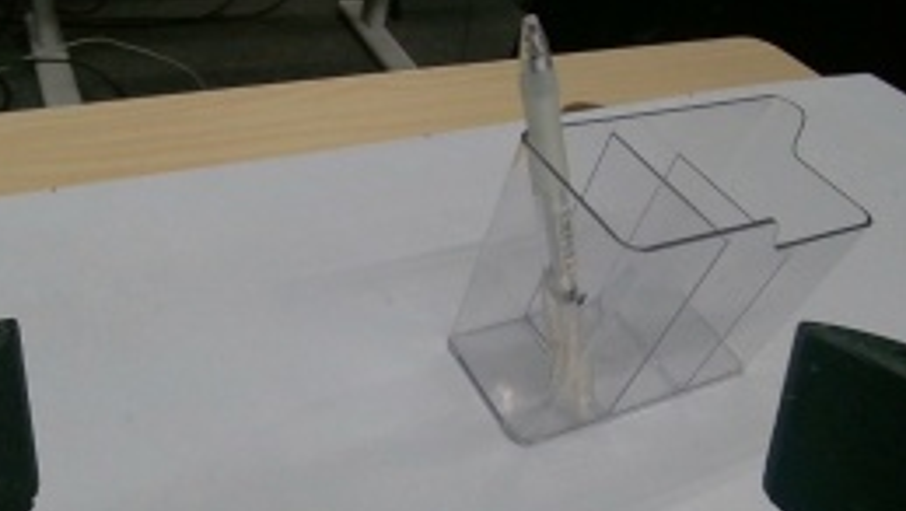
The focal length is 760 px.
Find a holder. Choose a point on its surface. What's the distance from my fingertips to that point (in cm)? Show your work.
Where the fingertips would meet: at (414, 390), depth ~ 11.4 cm
Holder: at (659, 267), depth ~ 22.4 cm
Ahead = object depth - fingertip depth = 22.4 - 11.4 = 11.0 cm
Right of the fingertips ~ 8.2 cm
Down from the fingertips ~ -2.9 cm
Total distance = sqrt(ahead**2 + right**2 + down**2) = sqrt(11.0**2 + 8.2**2 + (-2.9)**2) = 14.0 cm
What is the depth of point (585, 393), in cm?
28.3
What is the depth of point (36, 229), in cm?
32.8
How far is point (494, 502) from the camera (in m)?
0.272
